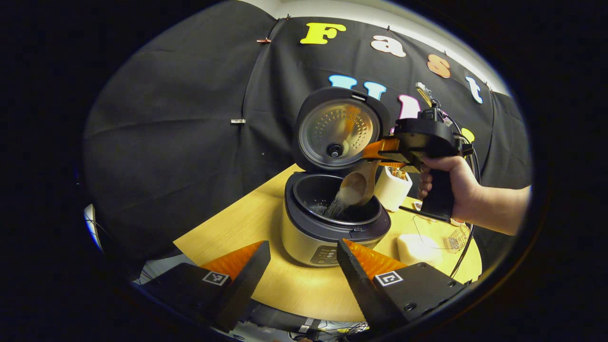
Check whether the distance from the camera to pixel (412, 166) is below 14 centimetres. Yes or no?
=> no
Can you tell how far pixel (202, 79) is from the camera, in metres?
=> 0.448 metres
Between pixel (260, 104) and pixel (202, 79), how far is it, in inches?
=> 16.9 inches
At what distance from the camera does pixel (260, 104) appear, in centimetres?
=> 82.3 centimetres
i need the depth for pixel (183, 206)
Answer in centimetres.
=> 60.8 centimetres
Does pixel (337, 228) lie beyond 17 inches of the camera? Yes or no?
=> no
